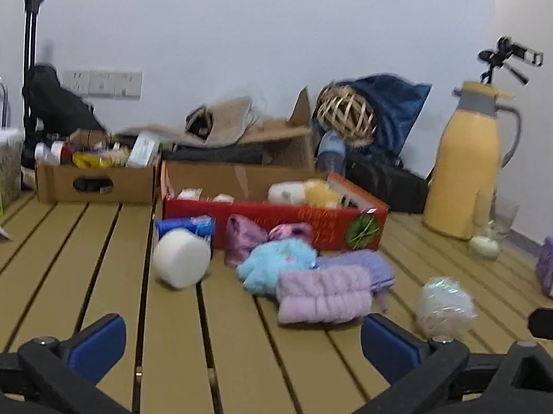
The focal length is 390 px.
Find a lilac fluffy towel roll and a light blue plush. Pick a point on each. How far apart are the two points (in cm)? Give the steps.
Lilac fluffy towel roll: pixel (331, 294), depth ≈ 36.7 cm
Light blue plush: pixel (271, 259), depth ≈ 41.9 cm
Difference across the image ≈ 6.3 cm
Depth difference = 41.9 - 36.7 = 5.2 cm
Straight-line distance = sqrt(difference across the image^2 + depth difference^2) = sqrt(6.3^2 + 5.2^2) = 8.2 cm
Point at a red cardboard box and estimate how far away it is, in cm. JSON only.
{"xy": [349, 228], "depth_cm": 54.7}
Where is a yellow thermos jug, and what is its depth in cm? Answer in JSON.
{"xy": [467, 165], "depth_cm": 64.4}
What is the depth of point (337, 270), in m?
0.382
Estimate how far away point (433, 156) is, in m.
1.412
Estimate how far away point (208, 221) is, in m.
0.471
